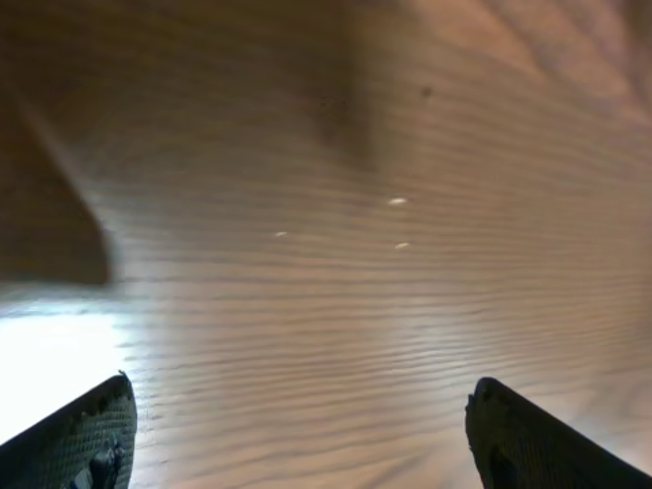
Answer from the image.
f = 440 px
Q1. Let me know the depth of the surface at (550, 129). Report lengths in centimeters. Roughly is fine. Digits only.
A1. 19

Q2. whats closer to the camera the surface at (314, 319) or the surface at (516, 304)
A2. surface at (314, 319)

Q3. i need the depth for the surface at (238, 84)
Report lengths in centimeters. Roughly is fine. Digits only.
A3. 11

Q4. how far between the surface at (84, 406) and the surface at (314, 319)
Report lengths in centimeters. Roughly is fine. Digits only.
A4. 8

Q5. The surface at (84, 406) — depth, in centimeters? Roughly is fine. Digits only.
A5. 7

